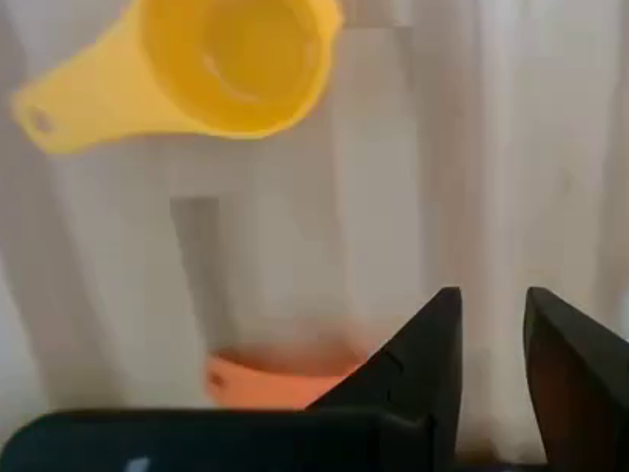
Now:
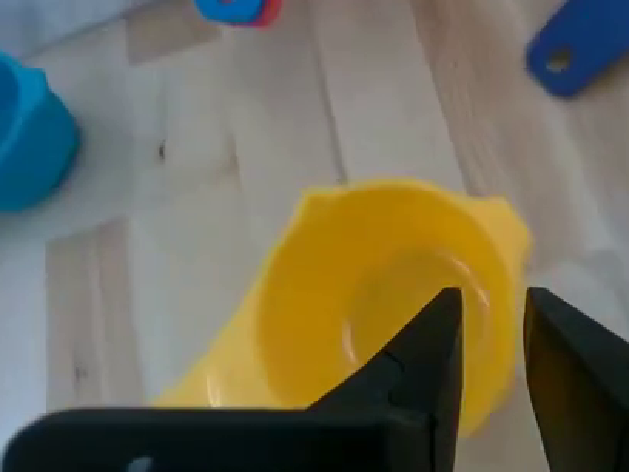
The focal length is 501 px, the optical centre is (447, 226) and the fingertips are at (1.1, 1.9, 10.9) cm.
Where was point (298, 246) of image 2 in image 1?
out of view
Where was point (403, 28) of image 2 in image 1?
out of view
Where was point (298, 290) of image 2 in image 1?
[169, 16]
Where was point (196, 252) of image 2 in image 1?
out of view
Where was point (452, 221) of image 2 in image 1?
out of view
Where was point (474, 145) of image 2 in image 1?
out of view
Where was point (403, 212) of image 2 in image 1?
out of view
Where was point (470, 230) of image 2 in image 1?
[303, 0]
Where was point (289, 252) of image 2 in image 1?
out of view
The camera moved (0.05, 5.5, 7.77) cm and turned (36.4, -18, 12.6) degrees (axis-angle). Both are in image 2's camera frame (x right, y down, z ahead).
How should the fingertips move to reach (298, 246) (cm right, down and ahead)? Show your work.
In image 1: out of view, so can't triangulate
Depth ≈ 15.0 cm
Right of the camera = (x − centre x) × depth ÷ focal length = (298 − 447) × 15.0 ÷ 501 = -4.5 cm
Down from the camera = (y − centre y) × depth ÷ focal length = (246 − 226) × 15.0 ÷ 501 = 0.6 cm
From the fingertips = (right, down, depth) − fingertips = (-4.5, 0.6, 15.0) − (1.1, 1.9, 10.9) = (-5.6, -1.3, 4.1) cm
If I closed now, would that point be between the fingertips? no
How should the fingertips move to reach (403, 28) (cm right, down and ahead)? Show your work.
In image 1: out of view, so can't triangulate
Depth ≈ 22.0 cm
Right of the camera = (x − centre x) × depth ÷ focal length = (403 − 447) × 22.0 ÷ 501 = -1.9 cm
Down from the camera = (y − centre y) × depth ÷ focal length = (28 − 226) × 22.0 ÷ 501 = -8.7 cm
From the fingertips = (right, down, depth) − fingertips = (-1.9, -8.7, 22.0) − (1.1, 1.9, 10.9) = (-3.0, -10.6, 11.1) cm
If I closed now, would that point be between the fingertips? no
